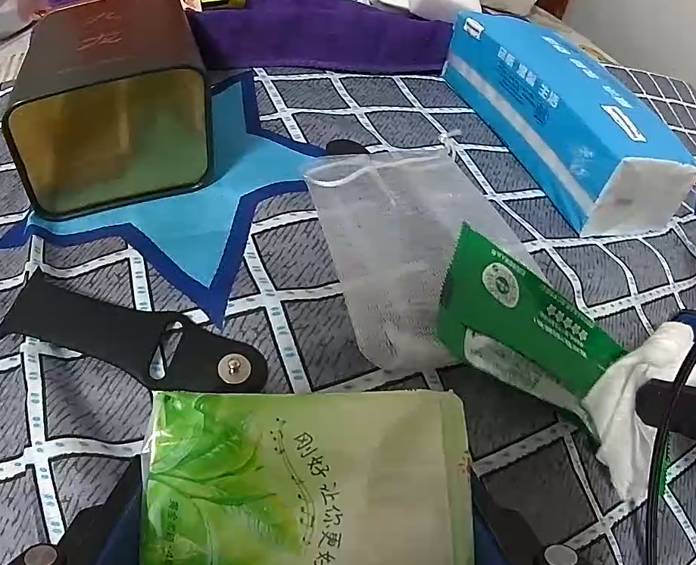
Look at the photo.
- Quick one: depth of the surface at (288, 549), in cm?
- 8.0 centimetres
- Depth ordering question: the surface at (476, 303) in front of the surface at (461, 123) relative to the camera?
- Yep
- Quick one: depth of the surface at (283, 470), in cm?
- 8.9 centimetres
- Could you check if the surface at (342, 148) is closer to the camera than 10 centimetres?
- Nope
- How far away from the viewer does the surface at (363, 512) sit, in cm?
- 8.5 centimetres
- Checking: how far is the surface at (349, 244) from my camera right now, in cm?
- 17.6 centimetres
- How far is the surface at (349, 244) to the surface at (363, 512), in cm?
- 10.9 centimetres
